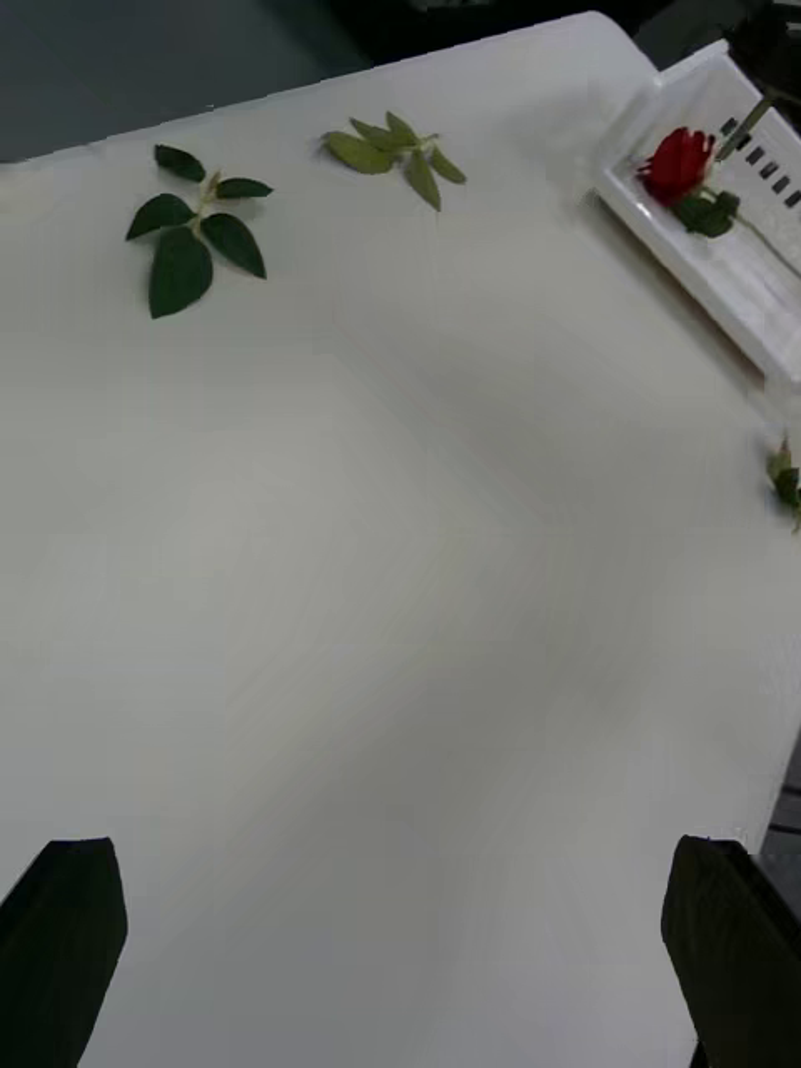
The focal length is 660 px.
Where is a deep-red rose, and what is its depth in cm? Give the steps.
Pixel: (676, 166)
Opposite edges: (658, 148), (700, 181)
Span in pixels = sqrt((700 - 658)^2 + (181 - 148)^2) = 53 px
Actual span ≈ 6.3 cm
Distance = focal length * actual span / span in pixels = 660 * 6.3 / 53 = 78.5 cm
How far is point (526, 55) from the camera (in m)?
0.803
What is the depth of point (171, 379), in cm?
42.3
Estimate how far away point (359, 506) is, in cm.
45.1
